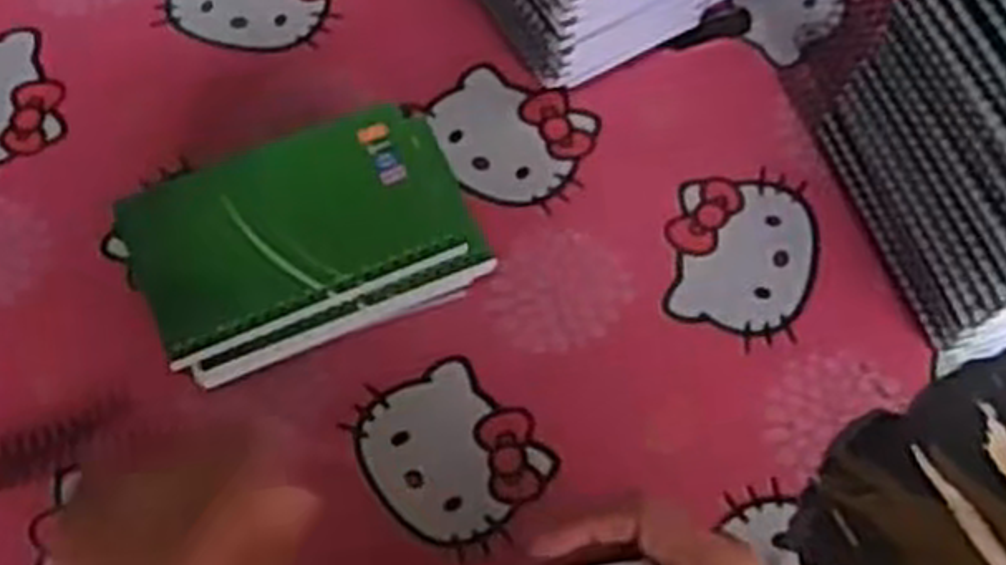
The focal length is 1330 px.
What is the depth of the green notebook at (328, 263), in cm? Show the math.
Endpoints: (144, 302), (457, 181)
Physical span ≈ 14.3 cm
Apparent span = √((457 − 144)² + (302 − 181)²) = 336 px
Distance = focal length × physical span ÷ apparent span = 1330 × 14.3 ÷ 336 = 56.6 cm
